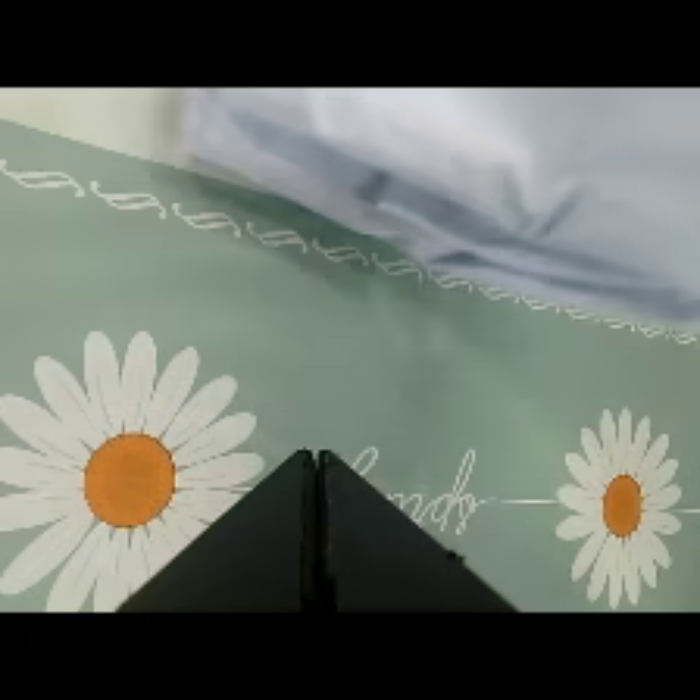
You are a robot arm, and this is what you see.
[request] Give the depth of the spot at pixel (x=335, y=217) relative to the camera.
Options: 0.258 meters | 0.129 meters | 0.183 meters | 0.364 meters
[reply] 0.364 meters
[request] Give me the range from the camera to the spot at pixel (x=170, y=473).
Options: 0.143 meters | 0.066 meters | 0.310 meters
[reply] 0.310 meters
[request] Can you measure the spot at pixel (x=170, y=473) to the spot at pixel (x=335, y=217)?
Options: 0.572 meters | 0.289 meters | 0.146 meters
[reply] 0.146 meters
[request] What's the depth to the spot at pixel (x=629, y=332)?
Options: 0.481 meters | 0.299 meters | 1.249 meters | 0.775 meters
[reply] 0.481 meters
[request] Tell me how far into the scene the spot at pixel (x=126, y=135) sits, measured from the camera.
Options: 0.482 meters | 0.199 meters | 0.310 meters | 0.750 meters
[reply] 0.310 meters
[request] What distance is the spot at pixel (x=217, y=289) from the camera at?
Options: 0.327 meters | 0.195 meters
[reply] 0.327 meters
